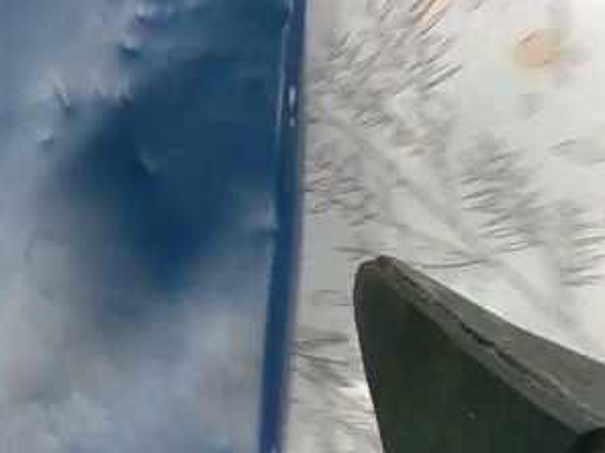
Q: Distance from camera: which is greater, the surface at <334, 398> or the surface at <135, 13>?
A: The surface at <334, 398> sits farther back.
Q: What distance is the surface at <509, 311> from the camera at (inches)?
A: Around 10.2 in.
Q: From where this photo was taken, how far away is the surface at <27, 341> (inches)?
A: Estimated at 7.8 in.
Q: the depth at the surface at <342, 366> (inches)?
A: 10.3 in or so.
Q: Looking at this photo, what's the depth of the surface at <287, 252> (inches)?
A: Approximately 7.8 in.
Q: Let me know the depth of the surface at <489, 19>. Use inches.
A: Roughly 9.8 in from the viewpoint.
